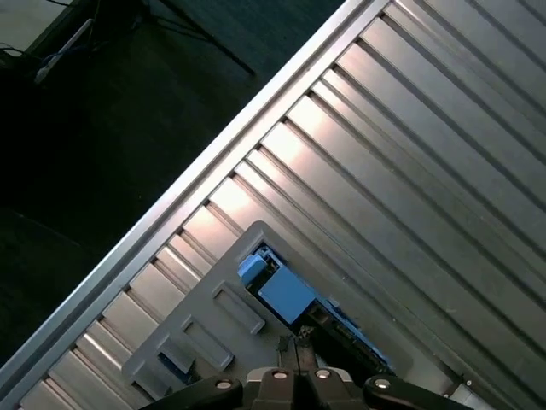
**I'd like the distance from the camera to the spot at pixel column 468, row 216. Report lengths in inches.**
13.9 in

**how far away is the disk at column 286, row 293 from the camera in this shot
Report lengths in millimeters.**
189 mm

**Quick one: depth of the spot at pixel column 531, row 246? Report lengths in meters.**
0.353 m

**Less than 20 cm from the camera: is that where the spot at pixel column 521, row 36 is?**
no

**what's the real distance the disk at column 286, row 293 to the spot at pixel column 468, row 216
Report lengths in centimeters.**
26.1 cm

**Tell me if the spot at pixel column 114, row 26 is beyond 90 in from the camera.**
no

